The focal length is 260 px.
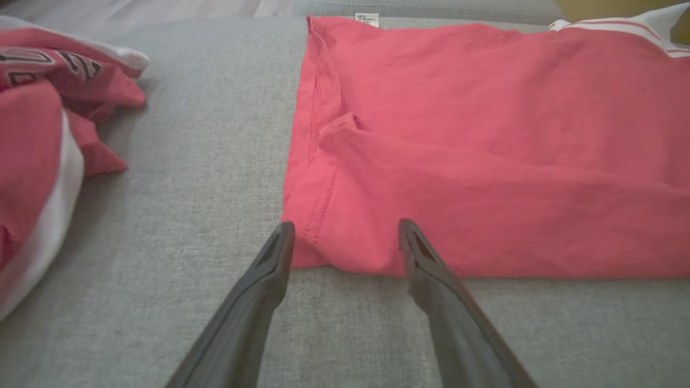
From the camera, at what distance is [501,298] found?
119mm

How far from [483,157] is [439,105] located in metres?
0.07

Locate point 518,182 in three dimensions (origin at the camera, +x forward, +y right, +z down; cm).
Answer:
(11.8, 7.9, -1.0)

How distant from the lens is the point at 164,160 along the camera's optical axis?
0.513ft

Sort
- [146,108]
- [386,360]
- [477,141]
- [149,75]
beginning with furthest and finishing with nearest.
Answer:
[149,75] → [146,108] → [477,141] → [386,360]

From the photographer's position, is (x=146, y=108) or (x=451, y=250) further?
(x=146, y=108)

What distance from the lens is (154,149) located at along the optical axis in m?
0.16

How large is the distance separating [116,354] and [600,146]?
281mm

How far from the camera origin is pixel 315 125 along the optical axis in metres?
0.16

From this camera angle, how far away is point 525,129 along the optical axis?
167 mm

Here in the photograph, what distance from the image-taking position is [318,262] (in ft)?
0.40

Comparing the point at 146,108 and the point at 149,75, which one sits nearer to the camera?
the point at 146,108

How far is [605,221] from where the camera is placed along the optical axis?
0.390ft

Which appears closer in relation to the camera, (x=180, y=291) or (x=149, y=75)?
(x=180, y=291)

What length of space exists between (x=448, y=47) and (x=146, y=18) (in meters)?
1.63

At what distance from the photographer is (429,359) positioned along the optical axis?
10.6 cm

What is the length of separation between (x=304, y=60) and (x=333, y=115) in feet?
0.30

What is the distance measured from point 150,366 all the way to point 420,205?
5.17 inches

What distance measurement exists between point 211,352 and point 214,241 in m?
0.08

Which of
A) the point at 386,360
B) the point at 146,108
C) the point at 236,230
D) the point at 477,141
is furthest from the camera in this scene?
the point at 146,108

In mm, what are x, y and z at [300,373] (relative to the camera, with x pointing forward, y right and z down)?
(103, -18, 67)

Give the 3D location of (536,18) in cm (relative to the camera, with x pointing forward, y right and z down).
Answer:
(48.3, 36.8, -36.0)

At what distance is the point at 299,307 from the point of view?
115 millimetres
